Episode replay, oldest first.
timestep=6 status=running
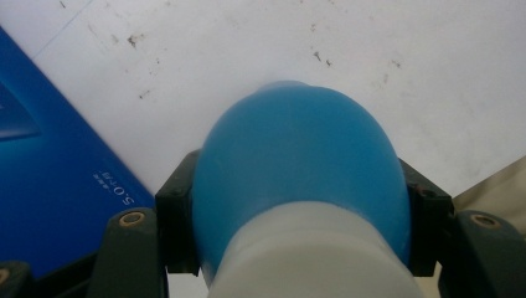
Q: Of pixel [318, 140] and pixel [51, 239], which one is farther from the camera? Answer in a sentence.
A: Pixel [51, 239] is further away.
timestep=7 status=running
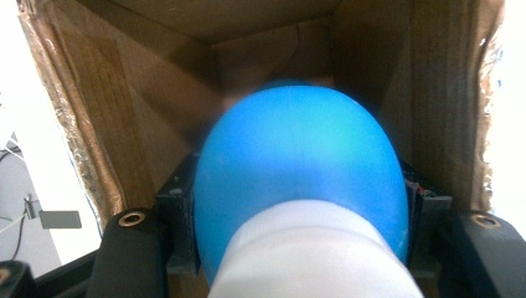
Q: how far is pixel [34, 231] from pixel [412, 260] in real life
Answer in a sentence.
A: The distance is about 1.476 m.
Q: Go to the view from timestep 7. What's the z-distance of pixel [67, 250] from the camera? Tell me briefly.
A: 0.306 m or so.
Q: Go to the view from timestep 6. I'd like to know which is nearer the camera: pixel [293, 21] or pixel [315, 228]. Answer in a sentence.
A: The closer one is pixel [315, 228].
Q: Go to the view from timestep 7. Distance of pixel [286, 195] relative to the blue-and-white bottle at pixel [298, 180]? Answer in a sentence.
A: That's roughly 0.005 m.
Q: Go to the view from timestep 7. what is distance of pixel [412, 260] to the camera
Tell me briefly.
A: Looks like 0.077 m.
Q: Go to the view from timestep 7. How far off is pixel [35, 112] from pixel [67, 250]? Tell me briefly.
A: Around 0.158 m.
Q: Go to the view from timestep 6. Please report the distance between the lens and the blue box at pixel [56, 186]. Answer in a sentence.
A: Its depth is about 0.158 m.
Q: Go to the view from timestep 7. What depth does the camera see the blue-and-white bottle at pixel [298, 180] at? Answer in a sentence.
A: It's about 0.068 m away.
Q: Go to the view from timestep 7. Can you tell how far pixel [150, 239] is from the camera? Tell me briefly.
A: Approximately 0.062 m.
